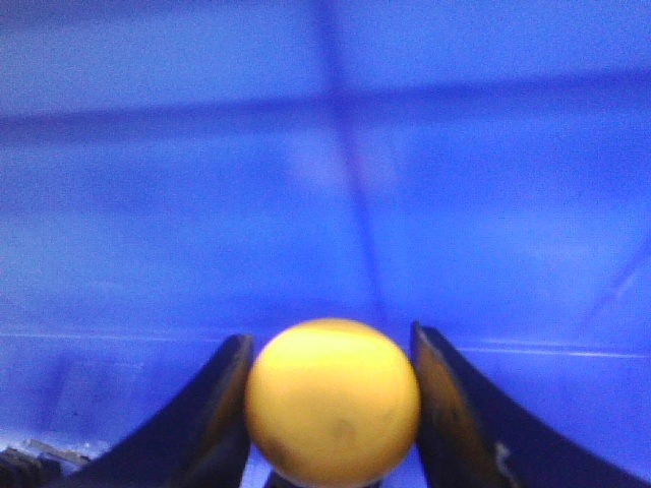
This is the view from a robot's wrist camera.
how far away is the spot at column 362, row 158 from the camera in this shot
104 mm
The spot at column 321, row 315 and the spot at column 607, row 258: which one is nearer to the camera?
the spot at column 607, row 258
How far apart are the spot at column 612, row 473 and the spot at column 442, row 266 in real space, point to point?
82 mm
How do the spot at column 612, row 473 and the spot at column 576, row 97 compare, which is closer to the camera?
the spot at column 612, row 473
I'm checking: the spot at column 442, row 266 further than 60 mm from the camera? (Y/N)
Y
